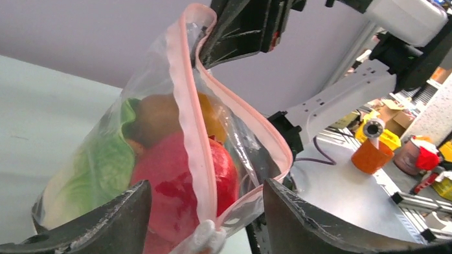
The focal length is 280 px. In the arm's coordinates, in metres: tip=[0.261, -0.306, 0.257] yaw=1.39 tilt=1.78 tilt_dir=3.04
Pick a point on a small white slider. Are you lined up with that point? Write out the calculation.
Small white slider: at (208, 239)
Where the gripper would land, going straight down: (206, 184)
Gap right in the image ≈ 0.005 m
Gap up in the image ≈ -0.024 m
Image right, in the arm's axes = (cos(yaw), sin(yaw)) = (cos(1.39), sin(1.39)) = (0.180, 0.984)
Image up, in the arm's axes = (-sin(yaw), cos(yaw)) = (-0.984, 0.180)
Move = gap right × image right + gap up × image up = 0.005 × (0.180, 0.984) + (-0.024) × (-0.984, 0.180) = (0.025, 0.001) m
New position = tip + move = (0.261, -0.306) + (0.025, 0.001) = (0.286, -0.305) m
Length of the move = √(0.025² + 0.001²) = 0.025 m
Lined up (within 0.02 m)? 0.025 ≥ 0.02, so no
